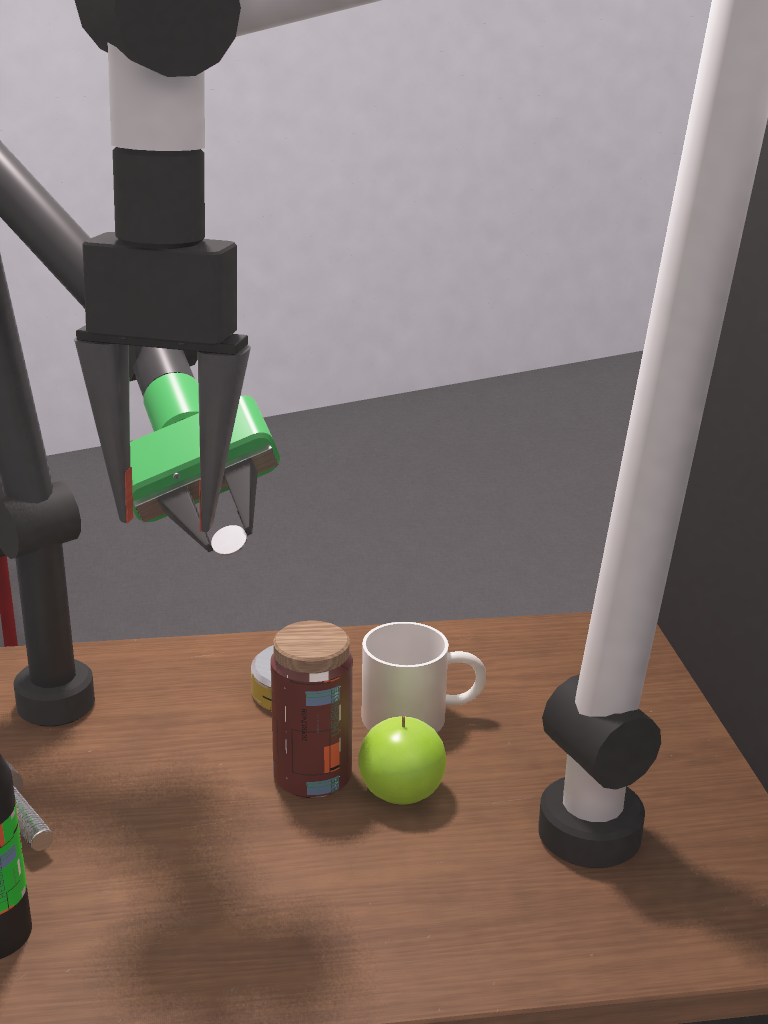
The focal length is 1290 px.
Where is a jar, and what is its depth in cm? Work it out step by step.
Pixel: (312, 708)
Edge pixels: (311, 621), (311, 797)
Apparent span = 797 - 621 = 176 px
True span ≈ 15.0 cm
Depth = focal length × true span / apparent span = 1290 × 15.0 / 176 = 109.9 cm
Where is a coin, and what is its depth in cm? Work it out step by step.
Pixel: (229, 540)
Edge pixels: (213, 548), (245, 532)
Apparent span = √((245 - 213)² + (548 - 532)²) = 36 px
True span ≈ 2.4 cm
Depth = focal length × true span / apparent span = 1290 × 2.4 / 36 = 86.0 cm
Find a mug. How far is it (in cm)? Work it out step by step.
Pixel: (411, 681)
Edge pixels: (362, 677), (485, 677)
Apparent span = 485 - 362 = 123 px
True span ≈ 11.5 cm
Depth = focal length × true span / apparent span = 1290 × 11.5 / 123 = 120.6 cm
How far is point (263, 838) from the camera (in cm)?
105.3
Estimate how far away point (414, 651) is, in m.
1.22
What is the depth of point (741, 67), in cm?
80.0
